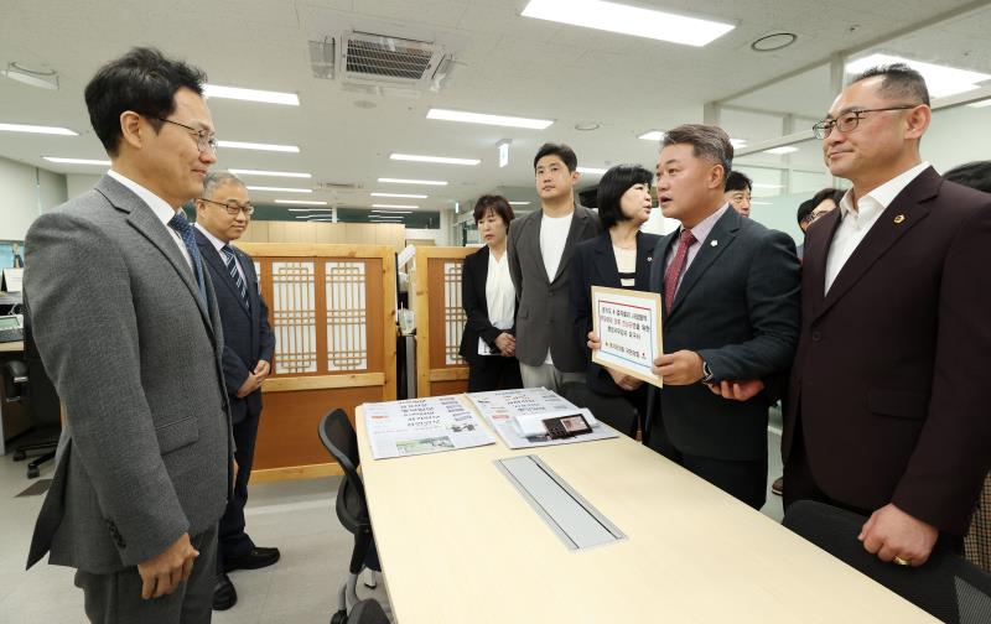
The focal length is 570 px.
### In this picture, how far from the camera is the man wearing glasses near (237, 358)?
The depth is 2.1 meters.

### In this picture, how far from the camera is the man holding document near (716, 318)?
The depth is 1.6 meters.

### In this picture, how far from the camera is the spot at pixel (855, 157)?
The depth is 1.3 meters.

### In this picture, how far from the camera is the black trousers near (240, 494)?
The depth is 2.2 meters.

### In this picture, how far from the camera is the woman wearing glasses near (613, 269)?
The depth is 2.0 meters.

